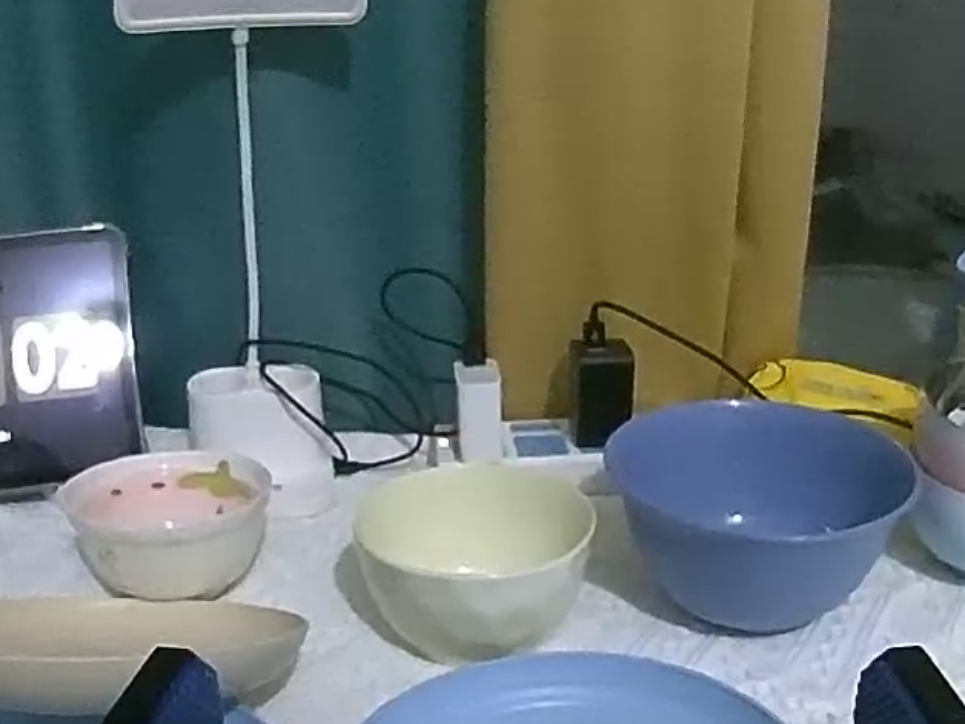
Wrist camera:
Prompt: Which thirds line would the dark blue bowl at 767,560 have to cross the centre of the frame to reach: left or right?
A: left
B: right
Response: A

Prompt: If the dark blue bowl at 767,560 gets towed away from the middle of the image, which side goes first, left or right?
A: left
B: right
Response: B

